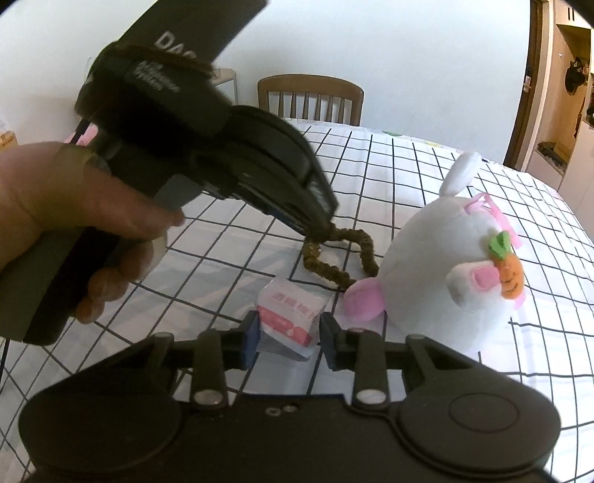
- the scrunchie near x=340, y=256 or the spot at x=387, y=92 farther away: the spot at x=387, y=92
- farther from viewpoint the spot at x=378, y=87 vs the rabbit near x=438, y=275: the spot at x=378, y=87
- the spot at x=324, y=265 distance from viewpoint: 213 mm
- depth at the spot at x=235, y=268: 224 mm
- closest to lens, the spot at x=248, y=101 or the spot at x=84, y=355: the spot at x=84, y=355
